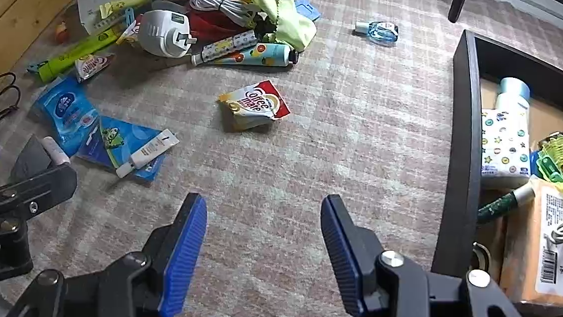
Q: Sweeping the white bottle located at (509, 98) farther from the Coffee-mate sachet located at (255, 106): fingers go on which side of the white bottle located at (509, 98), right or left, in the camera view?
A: left
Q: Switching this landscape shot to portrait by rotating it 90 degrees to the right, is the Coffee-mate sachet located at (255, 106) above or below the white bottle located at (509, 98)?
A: above
